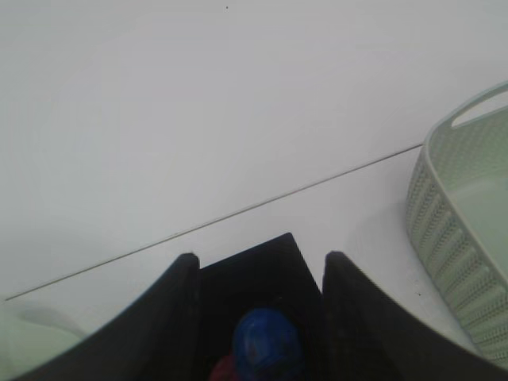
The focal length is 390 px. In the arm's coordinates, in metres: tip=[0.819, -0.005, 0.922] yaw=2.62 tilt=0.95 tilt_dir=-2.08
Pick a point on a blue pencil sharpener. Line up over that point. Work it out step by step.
Blue pencil sharpener: at (267, 345)
Where the gripper would land: (259, 349)
Error right in the picture ≈ 0.004 m
Error up in the picture ≈ 0.001 m
Picture right, in the arm's axes = (cos(yaw), sin(yaw)) = (cos(2.62), sin(2.62)) = (-0.867, 0.498)
Picture up, in the arm's axes = (-sin(yaw), cos(yaw)) = (-0.498, -0.867)
Move = error right × picture right + error up × picture up = 0.004 × (-0.867, 0.498) + 0.001 × (-0.498, -0.867) = (-0.004, 0.001) m
Goal = tip + move = (0.819, -0.005) + (-0.004, 0.001) = (0.815, -0.004) m
Distance to move = √((-0.004)² + 0.001²) = 0.004 m
Lined up to begin with (within 0.02 m)? 0.004 < 0.02, so yes
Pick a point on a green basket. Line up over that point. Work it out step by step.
Green basket: at (460, 239)
Where the gripper would land: (259, 349)
Error right in the picture ≈ 0.109 m
Error up in the picture ≈ 0.052 m
Picture right, in the arm's axes = (cos(yaw), sin(yaw)) = (cos(2.62), sin(2.62)) = (-0.867, 0.498)
Picture up, in the arm's axes = (-sin(yaw), cos(yaw)) = (-0.498, -0.867)
Move = error right × picture right + error up × picture up = 0.109 × (-0.867, 0.498) + 0.052 × (-0.498, -0.867) = (-0.120, 0.009) m
Goal = tip + move = (0.819, -0.005) + (-0.120, 0.009) = (0.699, 0.004) m
Distance to move = √((-0.120)² + 0.009²) = 0.120 m
Lined up to begin with (within 0.02 m)? 0.120 ≥ 0.02, so no
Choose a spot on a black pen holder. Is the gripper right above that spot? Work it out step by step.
Black pen holder: at (262, 274)
Where the gripper would land: (259, 349)
Error right in the picture ≈ 0.000 m
Error up in the picture ≈ 0.030 m
Picture right, in the arm's axes = (cos(yaw), sin(yaw)) = (cos(2.62), sin(2.62)) = (-0.867, 0.498)
Picture up, in the arm's axes = (-sin(yaw), cos(yaw)) = (-0.498, -0.867)
Move = error right × picture right + error up × picture up = 0.000 × (-0.867, 0.498) + 0.030 × (-0.498, -0.867) = (-0.015, -0.026) m
Goal = tip + move = (0.819, -0.005) + (-0.015, -0.026) = (0.804, -0.031) m
Distance to move = √((-0.015)² + (-0.026)²) = 0.030 m
Lined up (within 0.02 m)? 0.030 ≥ 0.02, so no
